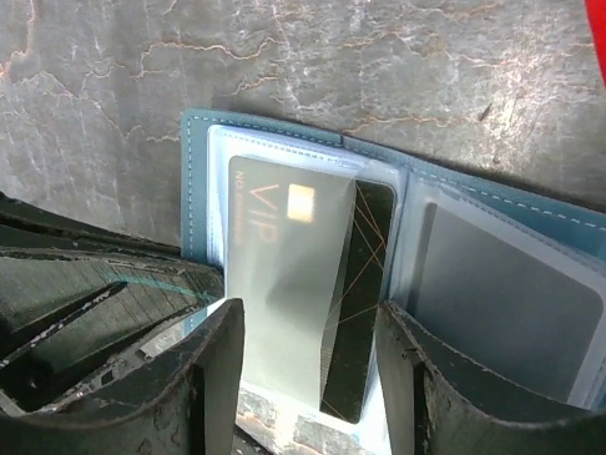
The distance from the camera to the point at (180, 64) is 188 mm.
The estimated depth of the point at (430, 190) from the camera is 131 mm.
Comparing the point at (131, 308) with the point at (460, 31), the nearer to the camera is the point at (460, 31).
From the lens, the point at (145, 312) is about 177 mm away.
